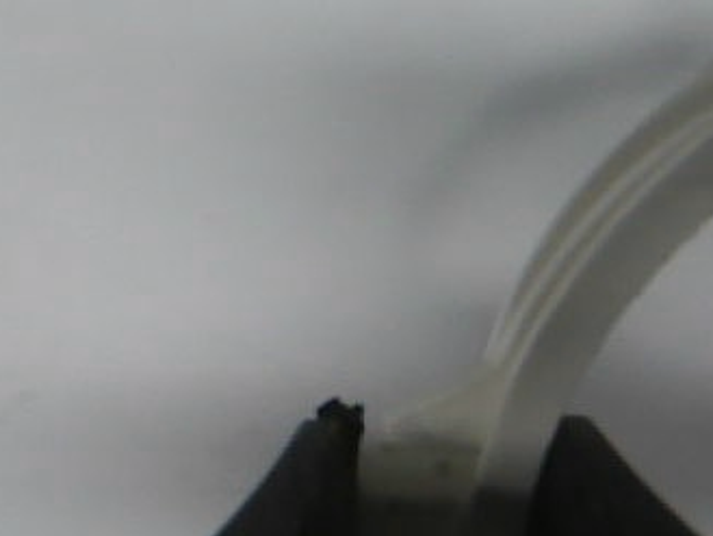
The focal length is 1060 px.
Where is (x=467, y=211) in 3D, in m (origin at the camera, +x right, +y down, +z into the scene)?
(0.022, -0.011, 0.209)

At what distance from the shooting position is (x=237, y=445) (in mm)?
216

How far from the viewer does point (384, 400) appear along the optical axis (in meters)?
0.21

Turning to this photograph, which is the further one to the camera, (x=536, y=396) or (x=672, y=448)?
(x=672, y=448)

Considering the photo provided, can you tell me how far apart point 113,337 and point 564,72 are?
0.10m

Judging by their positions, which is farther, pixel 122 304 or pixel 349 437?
pixel 122 304

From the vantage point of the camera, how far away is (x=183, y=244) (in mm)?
213

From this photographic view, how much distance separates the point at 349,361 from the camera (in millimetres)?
213

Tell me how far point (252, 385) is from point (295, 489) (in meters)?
0.11

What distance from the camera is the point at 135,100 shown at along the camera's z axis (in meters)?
0.21

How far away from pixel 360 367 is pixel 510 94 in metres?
0.06

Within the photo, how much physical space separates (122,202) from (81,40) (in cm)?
3.2

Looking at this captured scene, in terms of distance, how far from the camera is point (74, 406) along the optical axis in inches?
8.57

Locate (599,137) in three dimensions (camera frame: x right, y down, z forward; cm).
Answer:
(4.8, -2.6, 20.6)

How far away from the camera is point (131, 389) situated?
0.711ft

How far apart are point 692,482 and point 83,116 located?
14.1 cm

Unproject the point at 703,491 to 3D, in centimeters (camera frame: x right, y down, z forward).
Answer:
(7.0, 4.5, 21.1)

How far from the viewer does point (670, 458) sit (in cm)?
21.1

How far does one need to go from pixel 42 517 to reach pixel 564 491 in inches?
5.76

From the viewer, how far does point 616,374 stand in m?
0.21

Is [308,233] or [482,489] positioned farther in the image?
[308,233]
